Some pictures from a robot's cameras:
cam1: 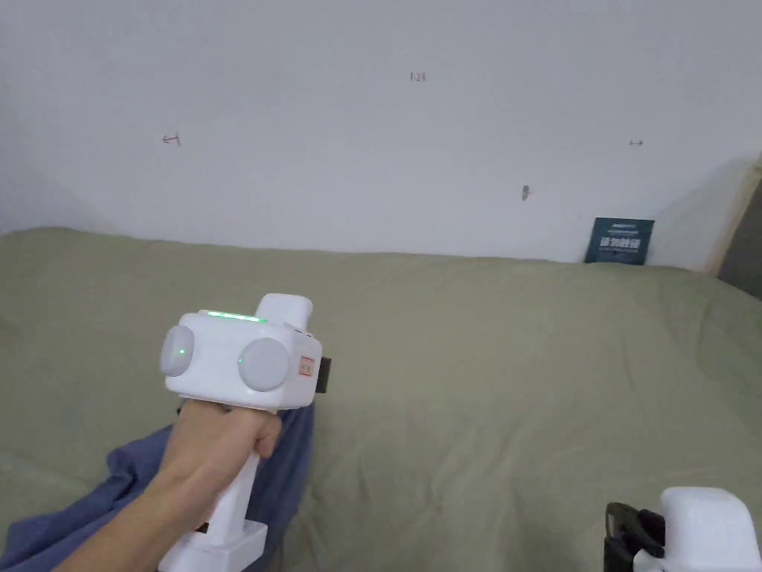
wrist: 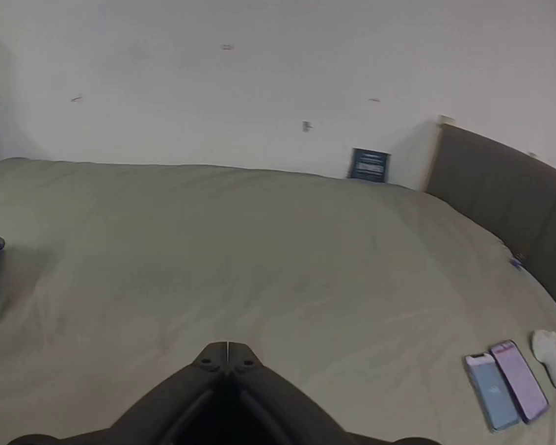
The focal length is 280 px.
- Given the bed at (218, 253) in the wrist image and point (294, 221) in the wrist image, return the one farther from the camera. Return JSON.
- {"answer": "point (294, 221) in the wrist image"}
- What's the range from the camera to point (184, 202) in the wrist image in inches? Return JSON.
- {"answer_in": 27.3}
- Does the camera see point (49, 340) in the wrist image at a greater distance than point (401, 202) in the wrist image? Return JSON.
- {"answer": false}
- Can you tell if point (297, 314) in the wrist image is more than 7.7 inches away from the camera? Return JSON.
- {"answer": true}
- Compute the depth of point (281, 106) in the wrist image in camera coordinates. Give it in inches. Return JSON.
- {"answer_in": 40.5}
